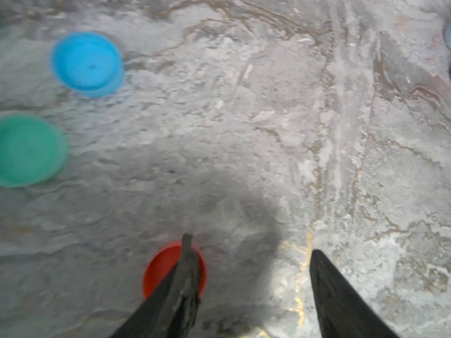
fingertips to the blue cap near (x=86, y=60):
113 mm
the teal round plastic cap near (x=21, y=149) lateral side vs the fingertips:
left
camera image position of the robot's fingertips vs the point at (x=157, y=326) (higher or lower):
higher
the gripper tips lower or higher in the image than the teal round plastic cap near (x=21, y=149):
lower
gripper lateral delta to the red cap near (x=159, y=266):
left: 42 mm
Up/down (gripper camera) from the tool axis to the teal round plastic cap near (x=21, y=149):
up
